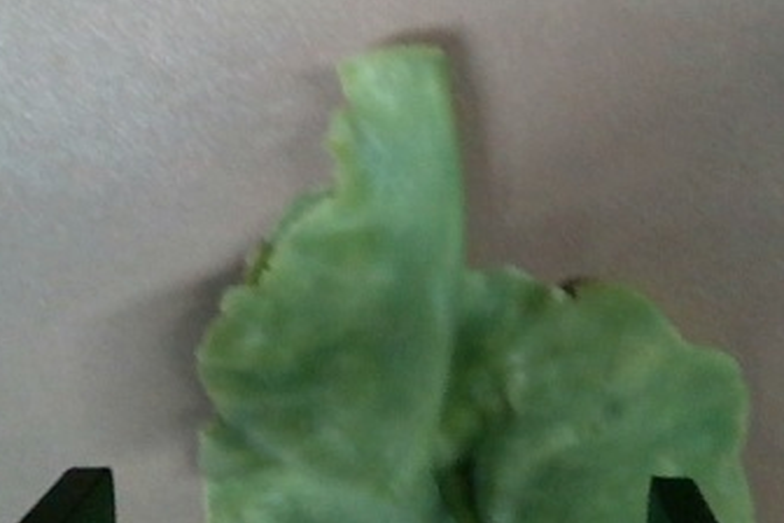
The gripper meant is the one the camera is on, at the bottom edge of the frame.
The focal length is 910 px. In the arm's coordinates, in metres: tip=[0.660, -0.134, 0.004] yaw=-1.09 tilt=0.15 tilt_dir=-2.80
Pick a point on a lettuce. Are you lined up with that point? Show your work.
Lettuce: pixel (444, 461)
Where the gripper would land: (382, 520)
Gap right in the image ≈ 0.012 m
Gap up in the image ≈ 0.010 m
Image right, in the arm's axes = (cos(yaw), sin(yaw)) = (cos(-1.09), sin(-1.09)) = (0.462, -0.887)
Image up, in the arm's axes = (-sin(yaw), cos(yaw)) = (0.887, 0.462)
Move = gap right × image right + gap up × image up = 0.012 × (0.462, -0.887) + 0.010 × (0.887, 0.462) = (0.014, -0.006) m
New position = tip + move = (0.660, -0.134) + (0.014, -0.006) = (0.674, -0.140) m
Length of the move = √(0.014² + (-0.006)²) = 0.015 m
Lined up (within 0.02 m)? 0.015 < 0.02, so yes
